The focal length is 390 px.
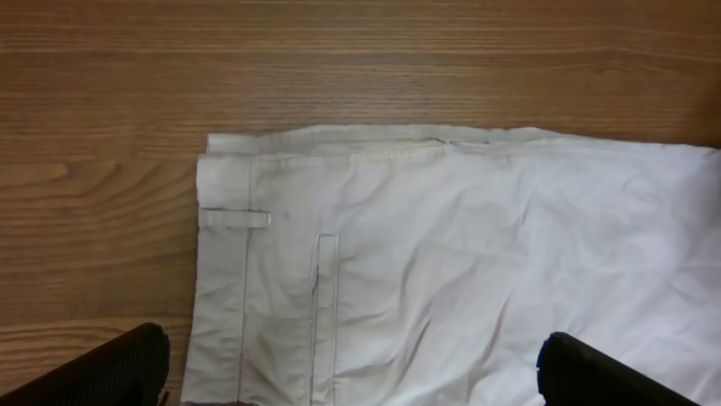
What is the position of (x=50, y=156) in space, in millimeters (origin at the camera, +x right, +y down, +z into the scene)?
(-243, -36, 302)

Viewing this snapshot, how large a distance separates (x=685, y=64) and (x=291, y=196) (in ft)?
1.374

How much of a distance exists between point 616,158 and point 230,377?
0.404 metres

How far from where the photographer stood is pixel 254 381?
316 mm

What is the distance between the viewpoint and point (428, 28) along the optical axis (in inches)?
14.04

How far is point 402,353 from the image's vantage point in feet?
1.041

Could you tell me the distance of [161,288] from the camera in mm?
311

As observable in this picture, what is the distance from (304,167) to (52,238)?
0.204 meters

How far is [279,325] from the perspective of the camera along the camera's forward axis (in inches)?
12.74

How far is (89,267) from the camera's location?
11.94 inches

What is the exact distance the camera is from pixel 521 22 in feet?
1.221

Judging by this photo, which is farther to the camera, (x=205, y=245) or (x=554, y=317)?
(x=554, y=317)

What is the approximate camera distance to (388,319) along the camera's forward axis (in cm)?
32.6

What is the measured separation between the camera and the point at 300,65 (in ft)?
1.103

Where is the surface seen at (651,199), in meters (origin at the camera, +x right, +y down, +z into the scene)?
(0.289, -0.003, 0.388)

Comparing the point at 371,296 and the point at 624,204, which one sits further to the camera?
the point at 624,204

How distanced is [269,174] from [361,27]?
0.153 meters

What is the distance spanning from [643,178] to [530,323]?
0.188 m

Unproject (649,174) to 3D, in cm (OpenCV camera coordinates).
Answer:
(28.7, -2.8, 38.9)

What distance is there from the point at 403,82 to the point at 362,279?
0.177 metres

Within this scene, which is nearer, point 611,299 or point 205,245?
point 205,245
